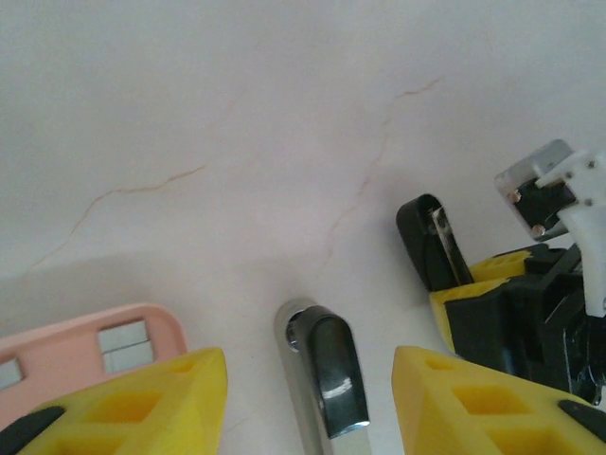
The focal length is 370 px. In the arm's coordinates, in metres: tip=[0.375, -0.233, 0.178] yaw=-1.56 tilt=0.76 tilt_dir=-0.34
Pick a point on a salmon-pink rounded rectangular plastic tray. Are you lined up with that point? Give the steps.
Salmon-pink rounded rectangular plastic tray: pixel (60, 359)
Going straight down, the gripper lands at: (234, 341)
Offset right in the picture ≈ -0.098 m
Offset up in the picture ≈ -0.008 m
Picture right, in the arm's axes = (cos(yaw), sin(yaw)) = (cos(-1.56), sin(-1.56)) = (0.011, -1.000)
Picture up, in the arm's axes = (-sin(yaw), cos(yaw)) = (1.000, 0.011)
Move = offset right × picture right + offset up × picture up = -0.098 × (0.011, -1.000) + (-0.008) × (1.000, 0.011) = (-0.009, 0.098) m
Target = tip + move = (0.375, -0.233) + (-0.009, 0.098) = (0.366, -0.135) m
Length of the move = √((-0.009)² + 0.098²) = 0.098 m
Lined up (within 0.02 m)? 0.098 ≥ 0.02, so no
